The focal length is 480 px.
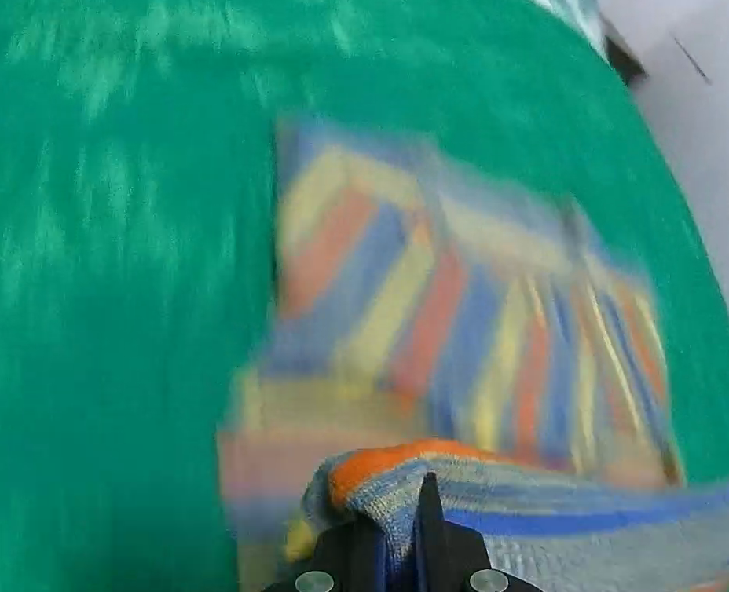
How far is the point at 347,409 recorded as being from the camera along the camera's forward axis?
0.223m

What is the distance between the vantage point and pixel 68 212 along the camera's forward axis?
0.204 metres

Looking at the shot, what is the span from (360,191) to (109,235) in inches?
5.98

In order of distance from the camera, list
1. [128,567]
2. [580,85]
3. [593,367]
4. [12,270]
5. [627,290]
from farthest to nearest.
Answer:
[580,85] > [627,290] > [593,367] > [12,270] > [128,567]

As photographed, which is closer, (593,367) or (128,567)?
(128,567)

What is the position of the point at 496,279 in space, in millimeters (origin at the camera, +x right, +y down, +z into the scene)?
(90, -13, 326)

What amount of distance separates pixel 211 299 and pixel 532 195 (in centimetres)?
29.8

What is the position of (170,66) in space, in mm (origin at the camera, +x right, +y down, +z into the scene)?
(-128, -155, 278)

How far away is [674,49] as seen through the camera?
1.473 metres

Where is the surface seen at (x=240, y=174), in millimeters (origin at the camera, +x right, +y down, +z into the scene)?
(-69, -69, 262)

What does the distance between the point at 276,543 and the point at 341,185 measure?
0.204 m

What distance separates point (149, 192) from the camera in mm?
229

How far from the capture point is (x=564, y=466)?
280 millimetres

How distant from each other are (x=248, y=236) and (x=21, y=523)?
173 millimetres

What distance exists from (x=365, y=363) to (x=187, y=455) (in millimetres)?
99

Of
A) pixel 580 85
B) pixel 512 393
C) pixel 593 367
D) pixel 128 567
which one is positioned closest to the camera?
pixel 128 567

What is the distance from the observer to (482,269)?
0.323m

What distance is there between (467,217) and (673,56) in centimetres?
184.2

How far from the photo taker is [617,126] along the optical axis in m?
0.668

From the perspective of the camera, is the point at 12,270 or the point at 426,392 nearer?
the point at 12,270

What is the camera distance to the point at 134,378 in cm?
18.6

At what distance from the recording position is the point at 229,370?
0.682 feet
